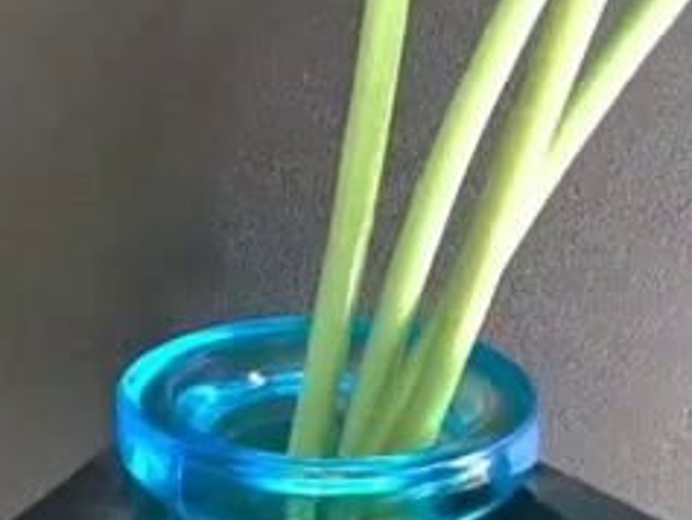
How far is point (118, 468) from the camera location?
9.3 cm

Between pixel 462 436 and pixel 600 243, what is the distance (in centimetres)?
5.6

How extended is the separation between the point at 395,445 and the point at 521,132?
4.1 cm

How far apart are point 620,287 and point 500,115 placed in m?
0.035

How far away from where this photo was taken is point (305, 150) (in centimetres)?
13.9

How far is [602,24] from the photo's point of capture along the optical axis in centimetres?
13.6

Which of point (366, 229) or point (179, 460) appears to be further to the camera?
point (366, 229)

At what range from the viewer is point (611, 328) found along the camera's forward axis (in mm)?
151

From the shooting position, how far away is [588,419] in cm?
15.3

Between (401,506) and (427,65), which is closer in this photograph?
(401,506)

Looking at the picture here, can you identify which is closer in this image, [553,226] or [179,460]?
[179,460]

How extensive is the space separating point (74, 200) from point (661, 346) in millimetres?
92

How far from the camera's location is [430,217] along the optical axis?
115 mm

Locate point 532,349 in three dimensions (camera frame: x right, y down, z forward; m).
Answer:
(0.028, 0.014, 0.149)

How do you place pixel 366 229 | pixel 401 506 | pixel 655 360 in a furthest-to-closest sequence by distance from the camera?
pixel 655 360 > pixel 366 229 > pixel 401 506

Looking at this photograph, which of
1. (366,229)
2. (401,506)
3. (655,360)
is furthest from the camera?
(655,360)

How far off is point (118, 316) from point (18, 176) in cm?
2.5

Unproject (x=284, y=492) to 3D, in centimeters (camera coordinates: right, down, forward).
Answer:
(-0.6, 2.2, 8.8)

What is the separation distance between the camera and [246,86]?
5.36 inches

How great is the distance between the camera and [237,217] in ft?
0.457

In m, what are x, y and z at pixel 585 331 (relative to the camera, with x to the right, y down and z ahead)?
(0.036, 0.011, 0.150)

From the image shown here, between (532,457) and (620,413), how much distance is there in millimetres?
58

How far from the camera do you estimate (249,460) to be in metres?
0.089
